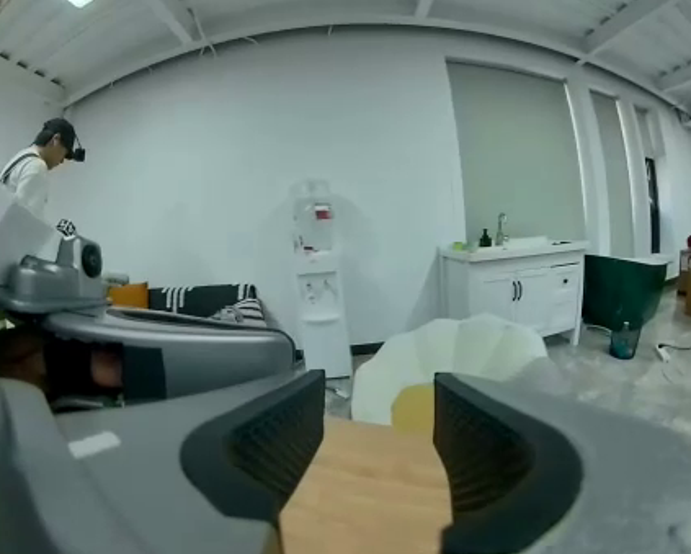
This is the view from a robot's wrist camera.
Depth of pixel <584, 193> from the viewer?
1.71 m

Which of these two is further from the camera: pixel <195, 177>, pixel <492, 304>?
Pixel <195, 177>

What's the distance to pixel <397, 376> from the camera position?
1.13 m

